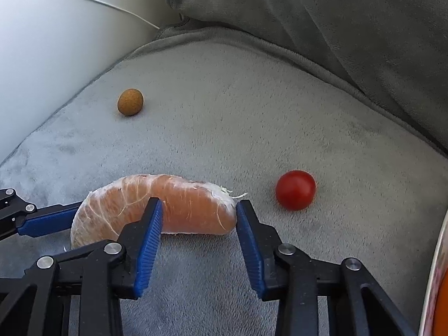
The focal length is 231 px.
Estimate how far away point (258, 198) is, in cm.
14.4
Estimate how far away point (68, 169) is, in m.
0.194
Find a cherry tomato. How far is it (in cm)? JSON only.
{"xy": [295, 190], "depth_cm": 12.3}
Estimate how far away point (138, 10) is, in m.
0.283
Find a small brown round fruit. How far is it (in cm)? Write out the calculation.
Location: (130, 102)
Opposite edges: (130, 88), (130, 116)
Size in pixels = 116 - 88 = 28 px
True size ≈ 2.8 cm
Depth = focal length · true size / size in pixels = 231 · 2.8 / 28 = 23.1 cm
